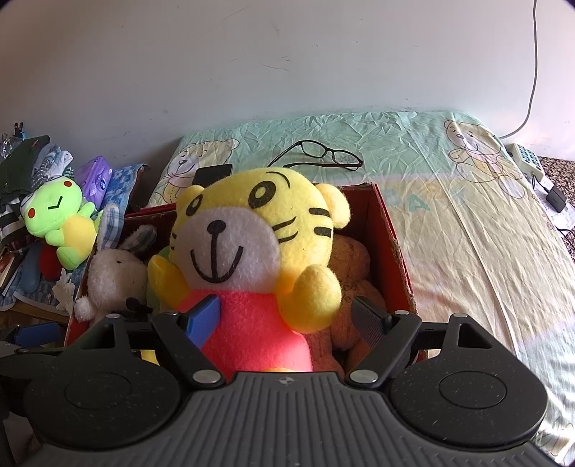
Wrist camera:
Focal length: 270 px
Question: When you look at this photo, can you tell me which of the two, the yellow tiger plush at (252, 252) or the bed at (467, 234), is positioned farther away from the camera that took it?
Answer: bed

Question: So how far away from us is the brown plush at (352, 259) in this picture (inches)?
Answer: 8.6

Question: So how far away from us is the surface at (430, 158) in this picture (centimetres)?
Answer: 44.1

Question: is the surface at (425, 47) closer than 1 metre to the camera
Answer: yep

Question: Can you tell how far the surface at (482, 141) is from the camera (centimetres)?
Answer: 46.1

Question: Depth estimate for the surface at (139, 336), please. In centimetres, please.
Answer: 7.9

